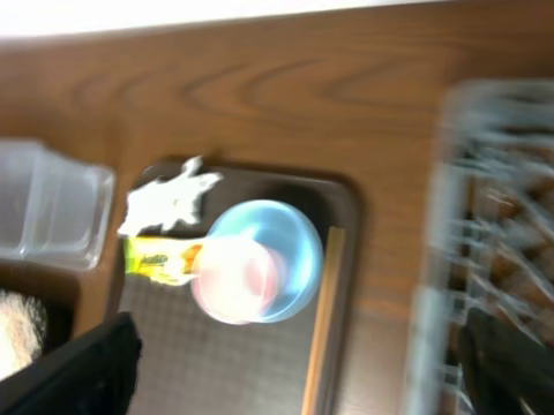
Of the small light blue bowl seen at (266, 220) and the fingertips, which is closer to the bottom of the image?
the fingertips

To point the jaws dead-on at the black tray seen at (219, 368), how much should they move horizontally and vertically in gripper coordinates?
82 millimetres to the left / 268 millimetres down

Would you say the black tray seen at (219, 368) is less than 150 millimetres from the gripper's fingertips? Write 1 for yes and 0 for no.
0

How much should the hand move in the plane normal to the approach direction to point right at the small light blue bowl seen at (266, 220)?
29 millimetres to the left / 106 millimetres down

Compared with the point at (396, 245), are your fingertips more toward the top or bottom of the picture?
bottom

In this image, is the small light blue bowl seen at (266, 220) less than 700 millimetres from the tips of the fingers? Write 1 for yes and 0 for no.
1

